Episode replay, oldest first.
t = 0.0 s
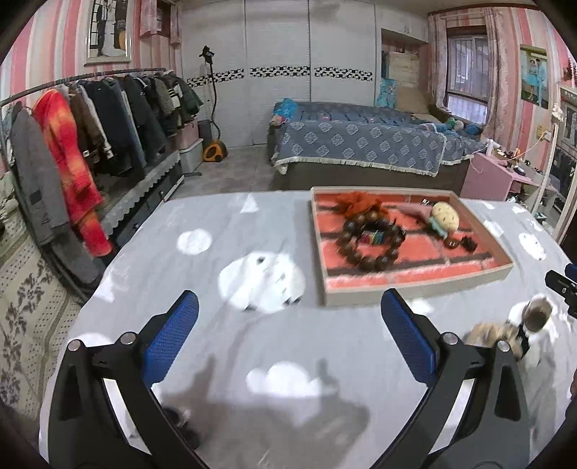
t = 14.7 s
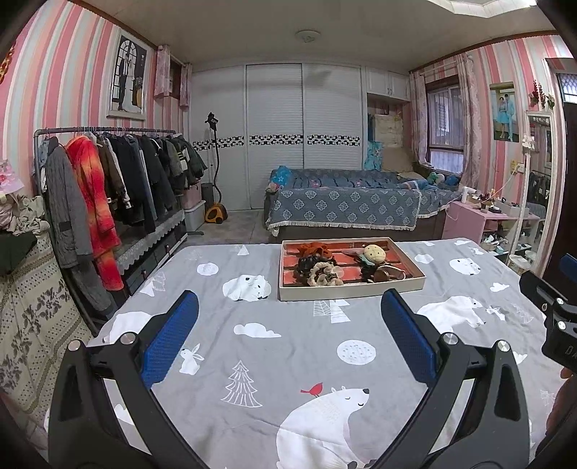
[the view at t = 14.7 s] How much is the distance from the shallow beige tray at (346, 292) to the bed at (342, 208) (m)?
roughly 1.39 m
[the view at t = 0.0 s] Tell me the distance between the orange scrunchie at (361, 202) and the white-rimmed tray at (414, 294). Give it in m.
About 0.18 m apart.
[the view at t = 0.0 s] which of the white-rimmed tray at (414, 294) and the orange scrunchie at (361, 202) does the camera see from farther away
I'd go with the orange scrunchie.
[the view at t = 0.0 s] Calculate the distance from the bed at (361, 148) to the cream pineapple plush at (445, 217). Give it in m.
Estimated: 1.25 m.
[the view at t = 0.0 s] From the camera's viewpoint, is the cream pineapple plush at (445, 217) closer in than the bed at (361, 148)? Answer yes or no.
yes
